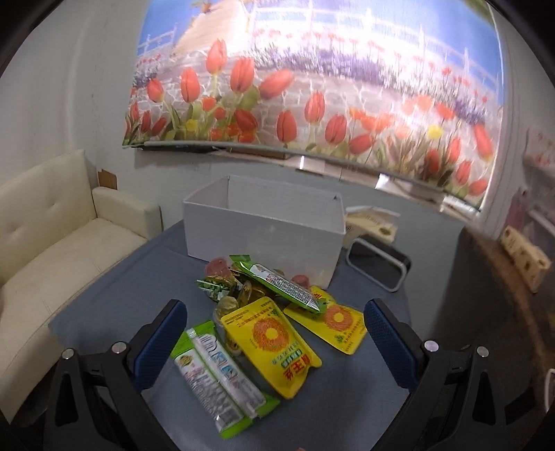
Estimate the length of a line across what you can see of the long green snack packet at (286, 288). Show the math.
Actual span ≈ 15.3 cm
Endpoints: (230, 255), (324, 311)
Span in pixels = √((324 − 230)² + (311 − 255)²) = 109 px
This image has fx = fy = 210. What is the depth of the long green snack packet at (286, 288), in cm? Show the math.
Depth = focal length × actual span ÷ span in pixels = 210 × 15.3 ÷ 109 = 29.5 cm
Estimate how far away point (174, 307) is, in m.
0.096
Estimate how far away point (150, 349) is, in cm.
6.8
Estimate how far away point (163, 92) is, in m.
0.572
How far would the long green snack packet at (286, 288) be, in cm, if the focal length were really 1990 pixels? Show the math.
Depth = focal length × actual span ÷ span in pixels = 1990 × 15.3 ÷ 109 = 279.3 cm
